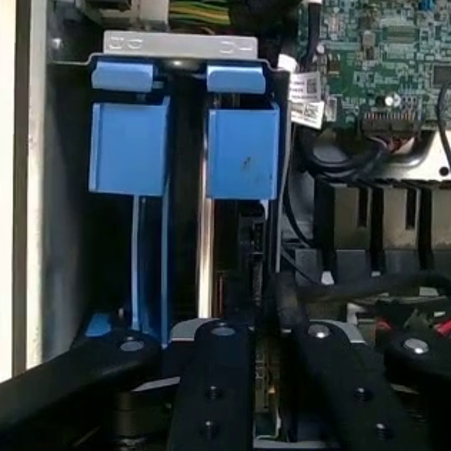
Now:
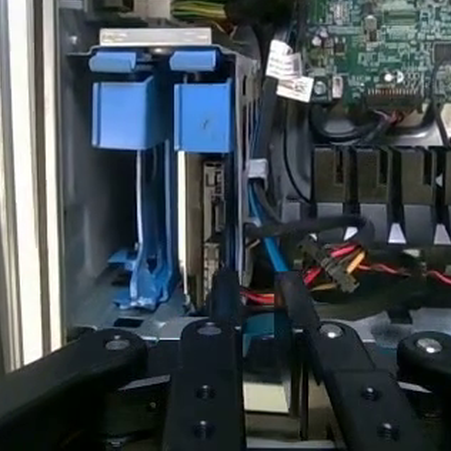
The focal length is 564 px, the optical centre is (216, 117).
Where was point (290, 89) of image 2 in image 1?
[300, 113]
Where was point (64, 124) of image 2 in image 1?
[51, 161]
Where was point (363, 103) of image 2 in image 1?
[358, 128]
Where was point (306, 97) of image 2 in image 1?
[316, 123]
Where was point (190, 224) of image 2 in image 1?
[216, 293]
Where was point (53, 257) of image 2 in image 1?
[33, 350]
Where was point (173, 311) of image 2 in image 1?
hidden
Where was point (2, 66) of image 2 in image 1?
out of view
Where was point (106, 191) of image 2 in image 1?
[81, 242]
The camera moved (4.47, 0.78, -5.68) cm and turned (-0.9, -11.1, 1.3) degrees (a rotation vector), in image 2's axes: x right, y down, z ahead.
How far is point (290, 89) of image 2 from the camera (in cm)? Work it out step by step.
Same point in image 1: (300, 113)
Lens distortion: small
Corrected for the turn = (300, 113) rotated by (0.9, 11.1, -1.3) degrees = (416, 100)
Shift in x = 416 − 290 = 126 px
Pixels from centre = 416 − 216 = 200 px
Depth = (focal length × move right − pixels from centre × move ahead) ÷ shift = (564 × 4.47 − 200 × (-5.68)) ÷ 126 = (2521.08 − (-1136)) ÷ 126 = 3657.08 ÷ 126 = 29.0 cm
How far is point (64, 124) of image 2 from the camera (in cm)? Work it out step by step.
Same point in image 1: (51, 161)
Lens distortion: small
Corrected for the turn = (51, 161) rotated by (0.9, 11.1, -1.3) degrees = (166, 153)
Shift in x = 166 − 64 = 102 px
Pixels from centre = 166 − 216 = -50 px
Depth = (focal length × move right − pixels from centre × move ahead) ÷ shift = (564 × 4.47 − (-50) × (-5.68)) ÷ 102 = (2521.08 − 284) ÷ 102 = 2237.08 ÷ 102 = 21.9 cm
